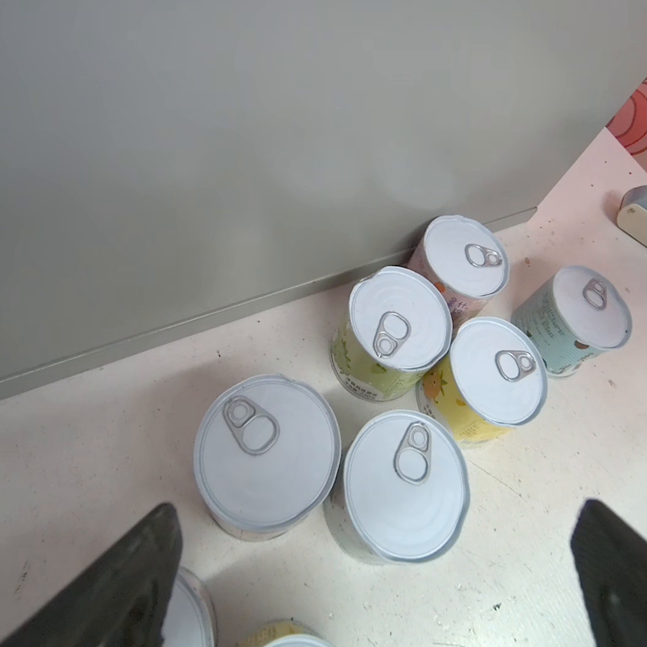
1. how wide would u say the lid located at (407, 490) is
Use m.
Looks like 0.072 metres.
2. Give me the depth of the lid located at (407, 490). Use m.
About 0.227 metres from the camera.
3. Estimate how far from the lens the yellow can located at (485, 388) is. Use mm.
About 273 millimetres from the camera.
